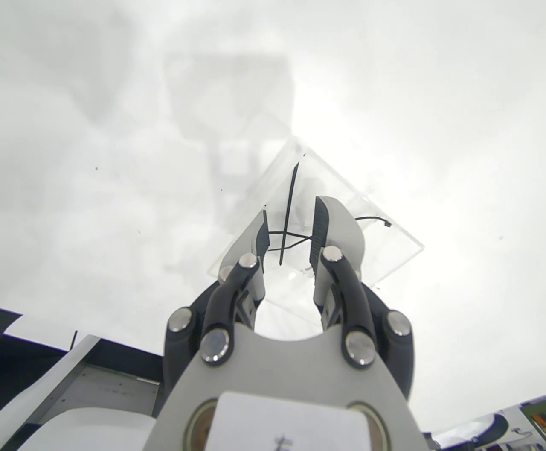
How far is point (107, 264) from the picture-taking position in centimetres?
15.5

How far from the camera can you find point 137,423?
244mm

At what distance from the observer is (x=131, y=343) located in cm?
20.6

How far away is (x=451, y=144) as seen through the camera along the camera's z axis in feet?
0.42

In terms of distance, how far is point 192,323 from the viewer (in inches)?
2.74

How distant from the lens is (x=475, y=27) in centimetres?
10.0

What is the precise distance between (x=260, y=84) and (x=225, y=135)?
3.5 centimetres

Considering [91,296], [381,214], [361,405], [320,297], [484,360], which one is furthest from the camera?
[484,360]

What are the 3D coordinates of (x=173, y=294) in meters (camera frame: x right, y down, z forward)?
(-0.107, 0.077, 0.175)

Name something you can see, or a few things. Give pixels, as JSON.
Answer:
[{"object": "clear plastic tray", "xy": [384, 251]}]

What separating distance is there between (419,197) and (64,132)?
0.23 m

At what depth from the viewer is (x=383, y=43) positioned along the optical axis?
0.10m

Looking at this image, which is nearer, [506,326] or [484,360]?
[506,326]

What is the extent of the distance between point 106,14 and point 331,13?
10.8 cm

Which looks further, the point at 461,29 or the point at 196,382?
the point at 461,29

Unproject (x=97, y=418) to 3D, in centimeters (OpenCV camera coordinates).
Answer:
(-22.5, 24.2, 21.8)

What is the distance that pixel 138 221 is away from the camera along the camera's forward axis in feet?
0.46

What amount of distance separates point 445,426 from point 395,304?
42.7 cm
